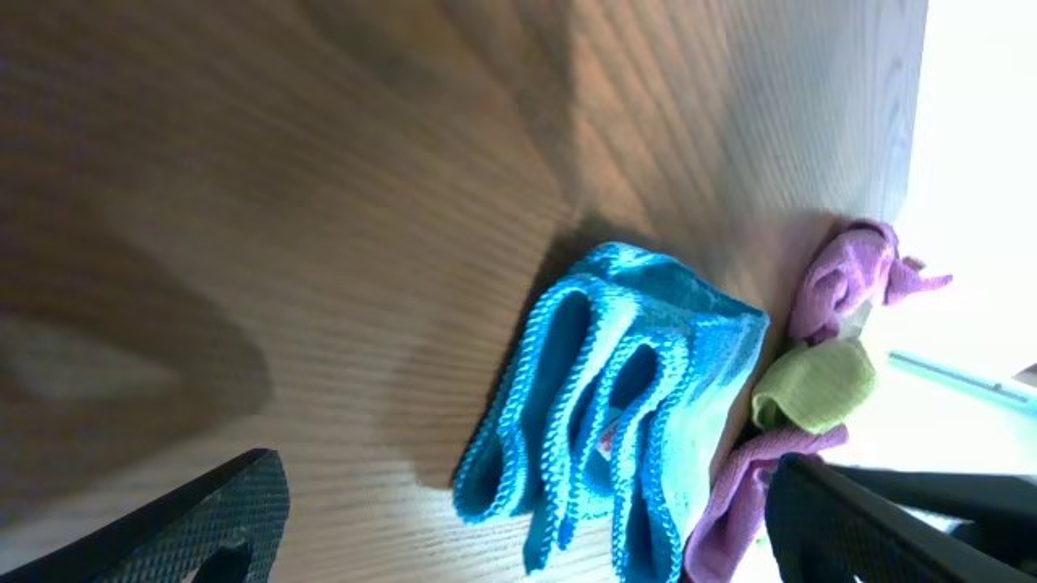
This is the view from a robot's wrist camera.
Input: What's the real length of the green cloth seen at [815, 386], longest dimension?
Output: 108 millimeters.
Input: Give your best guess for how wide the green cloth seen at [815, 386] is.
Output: 71 millimeters.
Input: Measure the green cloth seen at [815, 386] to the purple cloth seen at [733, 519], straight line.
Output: 151 millimeters.
